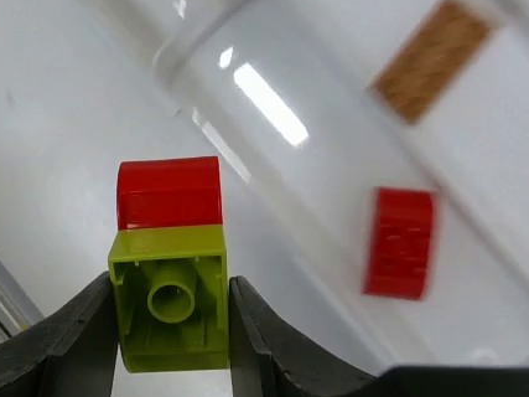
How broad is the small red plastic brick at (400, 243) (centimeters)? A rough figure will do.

3 cm

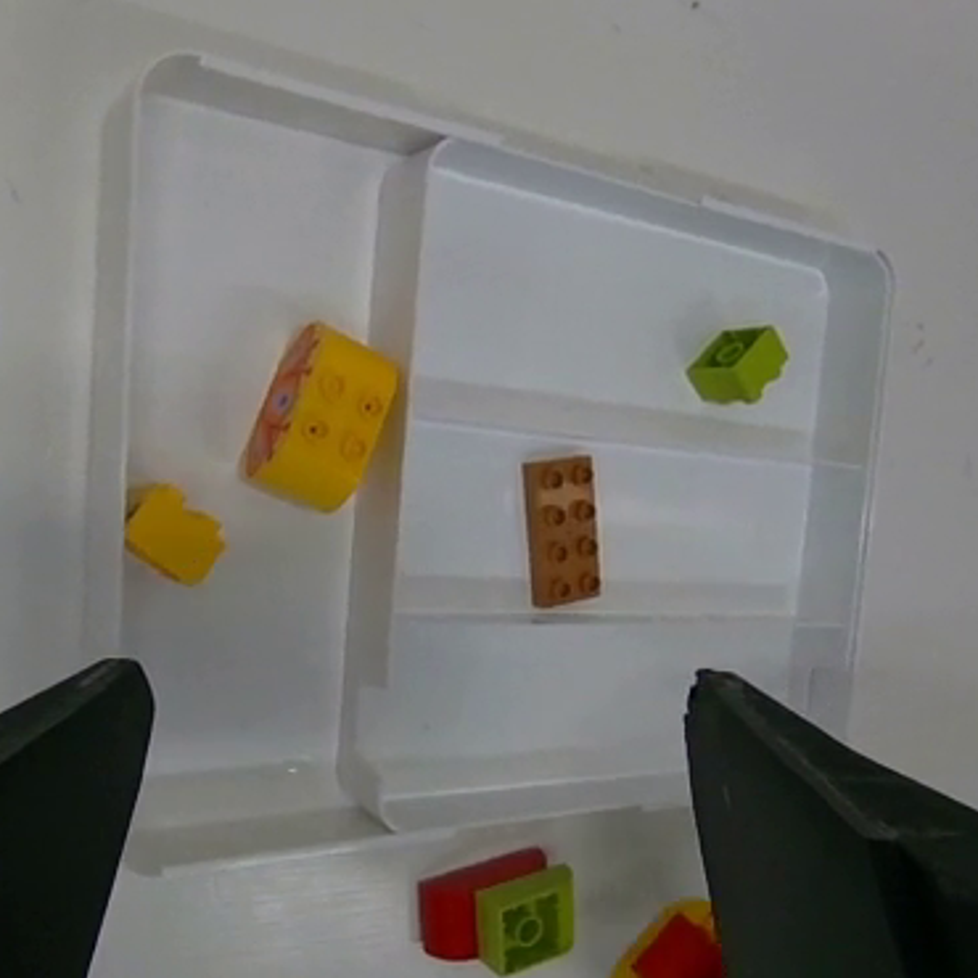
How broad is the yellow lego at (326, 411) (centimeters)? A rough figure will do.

4 cm

